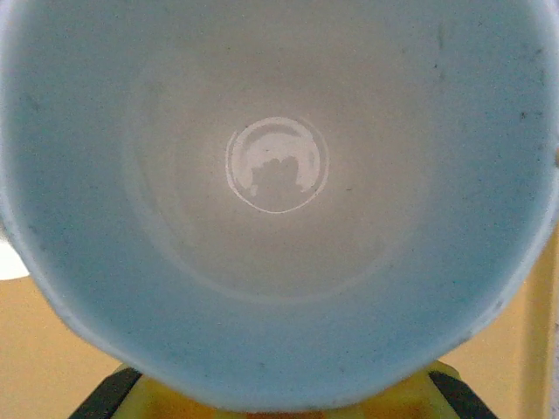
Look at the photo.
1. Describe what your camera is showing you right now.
A close view down into a pale blue, round container with a small shiny reflection at its centre, above a tan surface, with dark and yellowish gripper parts at the bottom edge.
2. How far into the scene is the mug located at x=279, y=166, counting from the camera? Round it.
about 15 cm
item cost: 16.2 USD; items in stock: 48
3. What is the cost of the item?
16.2 USD
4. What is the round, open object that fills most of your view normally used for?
Holding food or drink
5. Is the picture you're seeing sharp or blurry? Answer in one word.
Blurry
